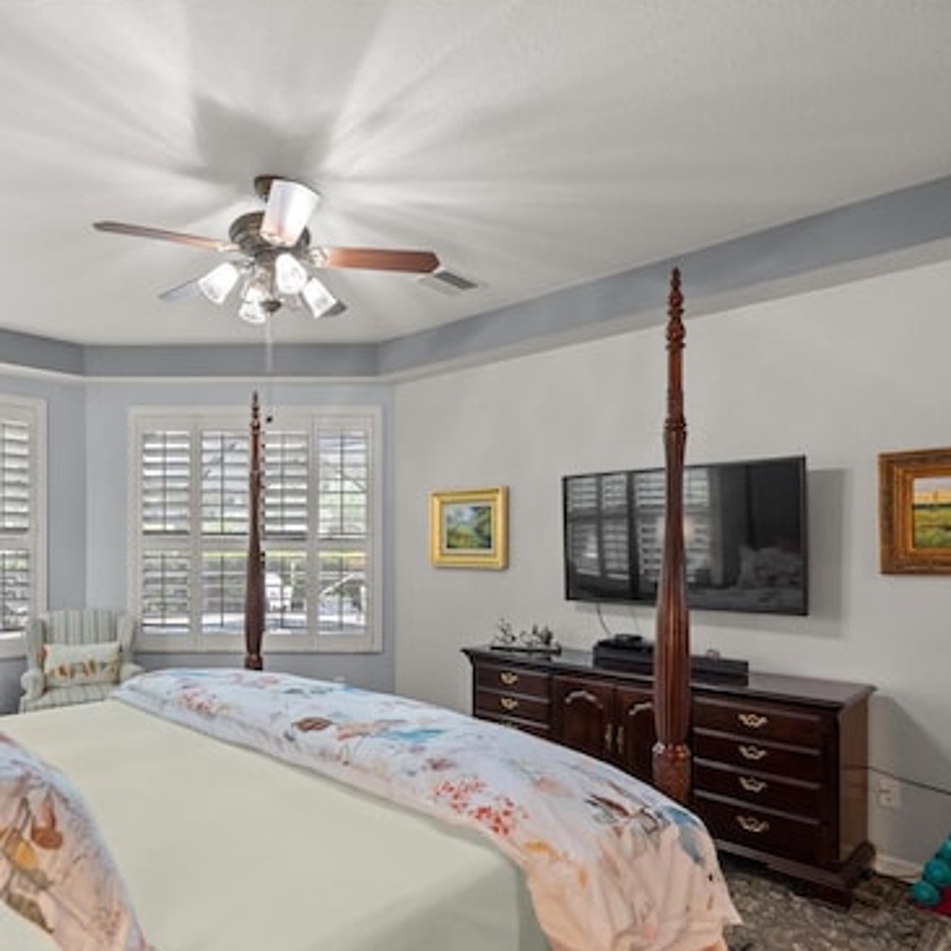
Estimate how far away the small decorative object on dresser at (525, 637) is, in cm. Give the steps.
Opposite edges: (491, 636), (560, 645)
Physical span: about 37.7 cm
Apparent span = sqrt((560 - 491)^2 + (645 - 636)^2) = 70 px
Focal length: about 760 px
Depth = focal length * physical span / apparent span = 760 * 37.7 / 70 = 409.3 cm
